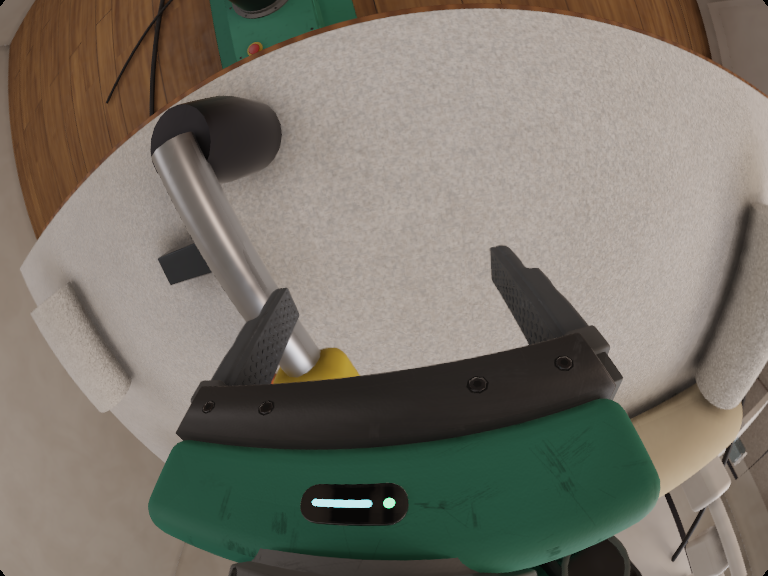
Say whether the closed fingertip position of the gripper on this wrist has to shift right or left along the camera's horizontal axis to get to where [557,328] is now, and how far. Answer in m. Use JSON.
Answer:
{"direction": "right", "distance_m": 0.053}

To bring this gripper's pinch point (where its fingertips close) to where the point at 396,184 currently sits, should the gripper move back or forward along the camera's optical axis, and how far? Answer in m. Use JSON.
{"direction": "forward", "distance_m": 0.114}

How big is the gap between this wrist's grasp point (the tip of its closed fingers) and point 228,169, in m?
0.15

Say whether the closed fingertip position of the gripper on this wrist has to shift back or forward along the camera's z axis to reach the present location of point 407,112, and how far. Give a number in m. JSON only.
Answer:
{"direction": "forward", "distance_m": 0.078}

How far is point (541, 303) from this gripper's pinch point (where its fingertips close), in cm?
8.1

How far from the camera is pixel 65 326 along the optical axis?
0.29 metres

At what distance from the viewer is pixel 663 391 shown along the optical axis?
17.88 inches

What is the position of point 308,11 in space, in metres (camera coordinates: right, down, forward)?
(-0.202, -0.738, 0.493)

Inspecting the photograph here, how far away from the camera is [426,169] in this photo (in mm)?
258

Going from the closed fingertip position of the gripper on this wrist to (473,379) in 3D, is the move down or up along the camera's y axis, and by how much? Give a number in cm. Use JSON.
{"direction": "down", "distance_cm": 2.2}

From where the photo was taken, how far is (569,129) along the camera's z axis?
8.80 inches

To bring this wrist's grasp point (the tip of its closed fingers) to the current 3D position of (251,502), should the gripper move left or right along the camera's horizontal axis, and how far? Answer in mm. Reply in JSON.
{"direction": "left", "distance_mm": 28}

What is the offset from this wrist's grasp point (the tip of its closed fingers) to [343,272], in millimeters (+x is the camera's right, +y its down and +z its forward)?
(-47, -15, 163)

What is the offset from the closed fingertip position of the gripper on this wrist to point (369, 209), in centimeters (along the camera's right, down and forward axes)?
(-1.7, -7.6, 12.7)

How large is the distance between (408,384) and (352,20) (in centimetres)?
43.4

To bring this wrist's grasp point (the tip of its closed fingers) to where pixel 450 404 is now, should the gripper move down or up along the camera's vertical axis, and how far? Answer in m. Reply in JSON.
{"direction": "down", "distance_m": 0.026}

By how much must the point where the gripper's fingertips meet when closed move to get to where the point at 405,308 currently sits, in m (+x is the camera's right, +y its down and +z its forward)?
(0.023, 0.027, 0.184)

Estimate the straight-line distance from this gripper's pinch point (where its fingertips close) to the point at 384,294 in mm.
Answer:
176

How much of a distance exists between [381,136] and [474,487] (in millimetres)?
270

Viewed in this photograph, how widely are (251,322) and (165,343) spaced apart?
0.42 m
